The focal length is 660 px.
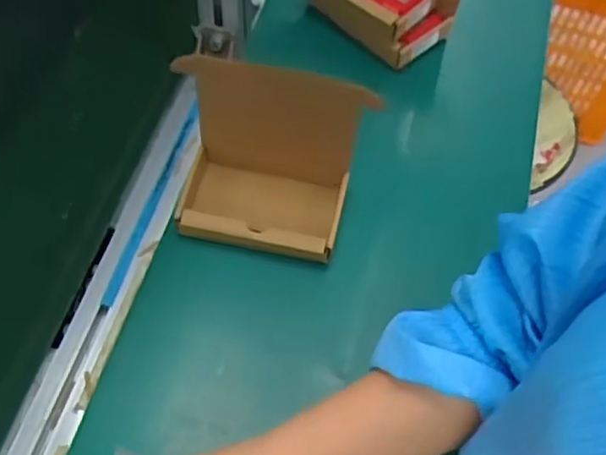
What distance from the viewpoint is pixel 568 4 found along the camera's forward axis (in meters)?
1.53

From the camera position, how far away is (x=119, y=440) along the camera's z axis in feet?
1.60

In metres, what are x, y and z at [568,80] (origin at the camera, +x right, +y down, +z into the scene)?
(0.669, -0.370, 1.675)

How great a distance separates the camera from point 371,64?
0.70 m

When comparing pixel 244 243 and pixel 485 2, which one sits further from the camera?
pixel 485 2

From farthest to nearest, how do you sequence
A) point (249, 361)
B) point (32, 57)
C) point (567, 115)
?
1. point (567, 115)
2. point (32, 57)
3. point (249, 361)

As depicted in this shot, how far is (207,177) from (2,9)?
1.167 feet

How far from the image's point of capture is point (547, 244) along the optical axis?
1.121 feet

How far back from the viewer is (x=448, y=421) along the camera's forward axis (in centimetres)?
35.9

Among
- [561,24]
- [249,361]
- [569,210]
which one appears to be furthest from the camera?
[561,24]

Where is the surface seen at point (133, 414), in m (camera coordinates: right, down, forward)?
(-0.127, 0.140, 0.495)

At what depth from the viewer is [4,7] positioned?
0.74m

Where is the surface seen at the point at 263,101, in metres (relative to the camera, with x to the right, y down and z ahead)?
(-0.032, -0.103, 0.538)

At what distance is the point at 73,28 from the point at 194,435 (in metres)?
0.46

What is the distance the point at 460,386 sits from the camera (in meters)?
0.35

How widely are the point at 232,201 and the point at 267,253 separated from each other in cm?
5.6

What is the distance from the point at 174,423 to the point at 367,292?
189 millimetres

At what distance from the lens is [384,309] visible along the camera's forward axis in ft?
1.82

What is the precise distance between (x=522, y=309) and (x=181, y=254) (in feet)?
0.96

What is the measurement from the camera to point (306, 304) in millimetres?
548

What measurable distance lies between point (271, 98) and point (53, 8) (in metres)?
0.34

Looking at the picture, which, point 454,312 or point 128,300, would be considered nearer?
point 454,312

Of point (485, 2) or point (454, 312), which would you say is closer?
point (454, 312)
